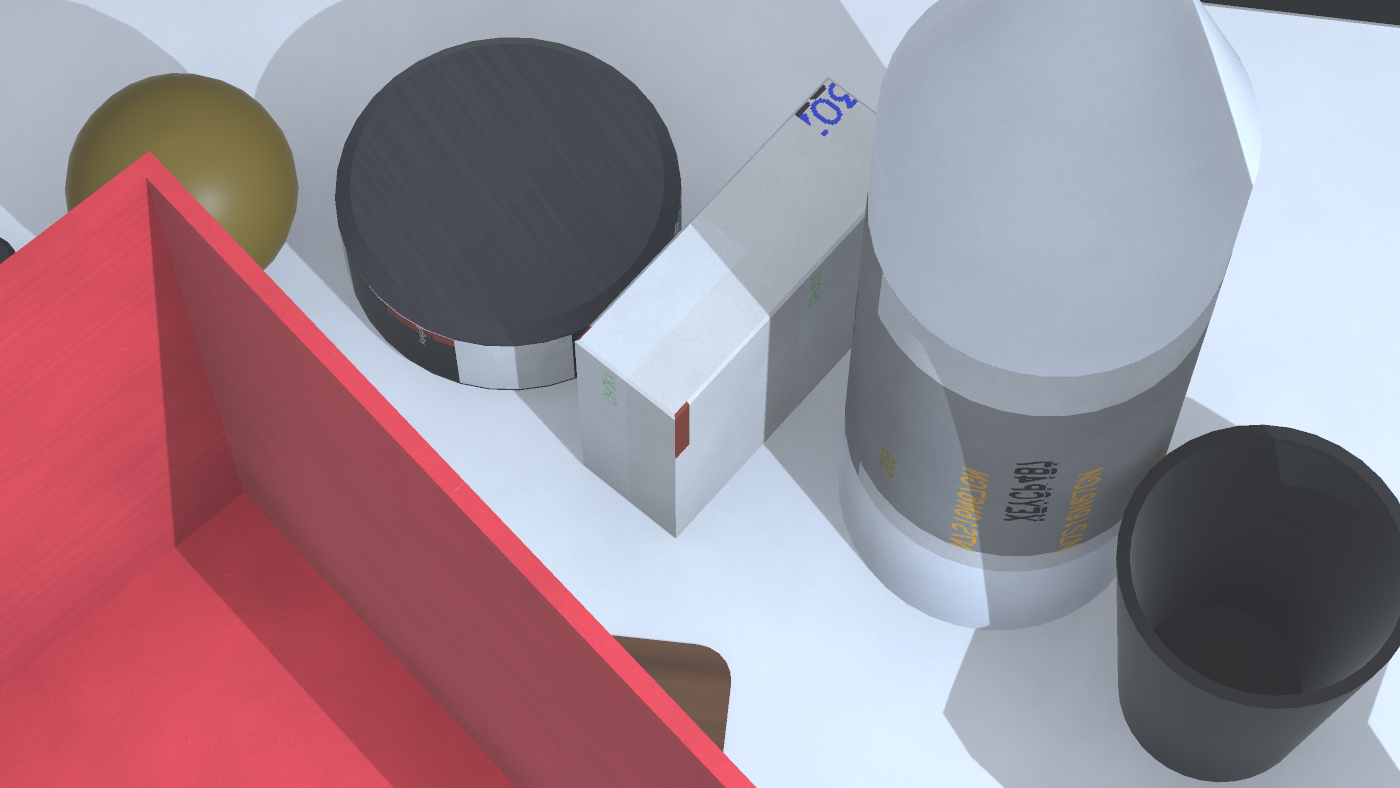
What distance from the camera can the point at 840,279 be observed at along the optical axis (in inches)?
32.12

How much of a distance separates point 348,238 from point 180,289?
0.106 m

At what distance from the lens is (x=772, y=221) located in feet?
2.614

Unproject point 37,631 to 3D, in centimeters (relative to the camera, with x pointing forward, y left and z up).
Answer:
(81.7, 15.7, -5.6)

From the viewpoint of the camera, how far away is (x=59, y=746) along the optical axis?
819mm

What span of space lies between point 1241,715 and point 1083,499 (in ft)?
0.192

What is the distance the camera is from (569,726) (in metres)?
0.719

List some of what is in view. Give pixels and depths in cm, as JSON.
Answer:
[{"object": "can", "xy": [503, 207], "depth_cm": 84.2}, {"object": "box", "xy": [731, 317], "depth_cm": 78.7}]

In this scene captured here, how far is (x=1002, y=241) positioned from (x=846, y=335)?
19.6cm

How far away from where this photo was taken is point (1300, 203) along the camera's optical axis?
883 millimetres

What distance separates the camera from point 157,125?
82.7 centimetres

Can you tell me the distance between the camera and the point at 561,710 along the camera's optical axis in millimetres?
715

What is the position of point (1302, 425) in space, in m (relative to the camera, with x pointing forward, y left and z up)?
(0.858, -0.150, -0.008)

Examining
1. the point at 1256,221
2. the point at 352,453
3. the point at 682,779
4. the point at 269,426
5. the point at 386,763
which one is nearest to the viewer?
the point at 682,779

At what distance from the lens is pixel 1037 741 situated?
2.704 ft

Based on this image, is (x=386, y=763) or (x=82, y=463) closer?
(x=82, y=463)

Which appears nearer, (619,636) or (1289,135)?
(619,636)
